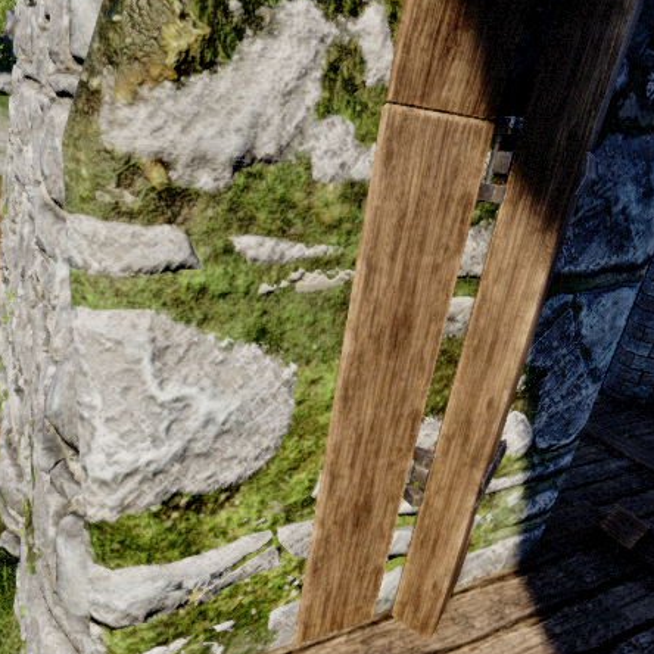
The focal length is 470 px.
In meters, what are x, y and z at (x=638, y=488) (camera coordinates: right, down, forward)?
(2.86, 1.51, 4.65)

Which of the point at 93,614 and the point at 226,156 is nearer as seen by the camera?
the point at 226,156

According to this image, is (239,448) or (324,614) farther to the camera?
(324,614)

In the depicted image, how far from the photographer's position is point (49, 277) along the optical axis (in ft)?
9.14

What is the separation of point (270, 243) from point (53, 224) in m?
2.17

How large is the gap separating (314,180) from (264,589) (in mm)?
1548

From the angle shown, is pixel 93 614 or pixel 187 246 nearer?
pixel 187 246

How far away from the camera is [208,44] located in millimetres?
1076

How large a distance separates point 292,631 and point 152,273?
1698 mm

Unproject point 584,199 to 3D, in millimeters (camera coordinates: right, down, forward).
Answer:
(944, -470, 1879)

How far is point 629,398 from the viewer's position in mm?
6623

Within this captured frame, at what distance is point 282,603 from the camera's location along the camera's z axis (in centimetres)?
190

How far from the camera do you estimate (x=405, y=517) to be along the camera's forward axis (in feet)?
6.83

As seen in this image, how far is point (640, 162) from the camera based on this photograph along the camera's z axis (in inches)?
77.0

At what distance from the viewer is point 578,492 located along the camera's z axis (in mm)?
4427

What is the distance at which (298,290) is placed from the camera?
1419 millimetres

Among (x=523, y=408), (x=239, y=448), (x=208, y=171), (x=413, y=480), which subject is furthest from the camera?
(x=523, y=408)

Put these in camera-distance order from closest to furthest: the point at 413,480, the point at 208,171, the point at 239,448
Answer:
the point at 208,171 → the point at 239,448 → the point at 413,480

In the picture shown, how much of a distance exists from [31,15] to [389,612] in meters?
5.49

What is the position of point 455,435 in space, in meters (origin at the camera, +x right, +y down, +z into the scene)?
(0.49, 0.42, 1.88)

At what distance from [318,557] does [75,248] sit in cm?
148

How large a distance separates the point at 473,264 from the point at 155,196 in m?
1.11

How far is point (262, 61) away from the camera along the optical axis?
1147 millimetres
